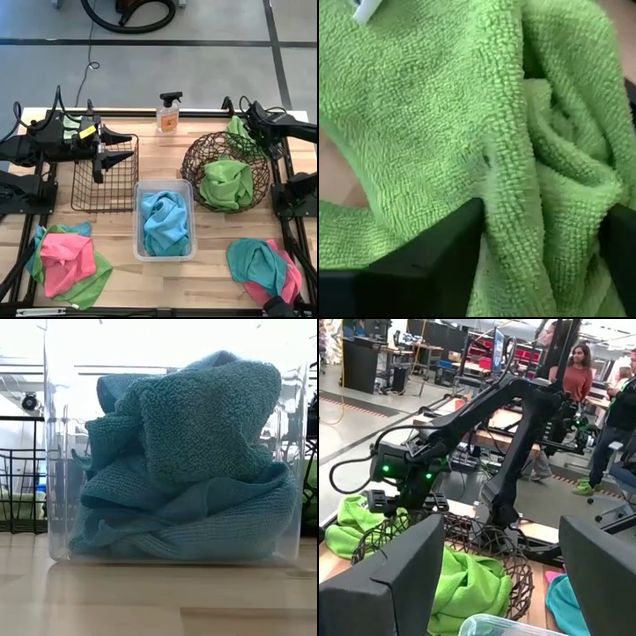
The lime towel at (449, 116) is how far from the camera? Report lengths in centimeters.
10.0 centimeters.
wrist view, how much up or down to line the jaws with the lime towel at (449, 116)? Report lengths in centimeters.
Up 3.5 centimeters.
